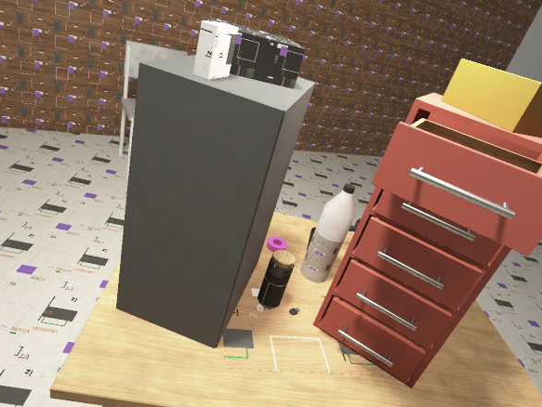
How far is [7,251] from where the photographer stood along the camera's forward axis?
1.761 m

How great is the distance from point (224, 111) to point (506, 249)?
56.2 cm

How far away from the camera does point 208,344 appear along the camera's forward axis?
82.2 cm

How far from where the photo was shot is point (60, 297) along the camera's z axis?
1.615 metres

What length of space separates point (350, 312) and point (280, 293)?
0.178 metres

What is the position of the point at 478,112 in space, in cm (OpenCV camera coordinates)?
(38.3, -16.7, 70.1)

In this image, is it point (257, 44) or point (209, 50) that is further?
point (257, 44)

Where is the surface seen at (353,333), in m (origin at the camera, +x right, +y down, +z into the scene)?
(0.198, 0.311, 0.899)

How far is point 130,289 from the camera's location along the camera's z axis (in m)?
0.809

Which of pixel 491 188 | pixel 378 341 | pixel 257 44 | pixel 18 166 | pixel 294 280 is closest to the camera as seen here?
pixel 491 188

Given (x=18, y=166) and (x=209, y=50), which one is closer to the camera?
(x=209, y=50)

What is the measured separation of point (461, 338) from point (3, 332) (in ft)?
5.263

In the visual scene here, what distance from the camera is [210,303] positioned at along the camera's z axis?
77.0 cm

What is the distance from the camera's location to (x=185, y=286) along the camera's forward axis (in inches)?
30.22

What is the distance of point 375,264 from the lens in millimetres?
819

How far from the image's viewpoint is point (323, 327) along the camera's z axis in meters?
0.939

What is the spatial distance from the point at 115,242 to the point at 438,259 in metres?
1.734
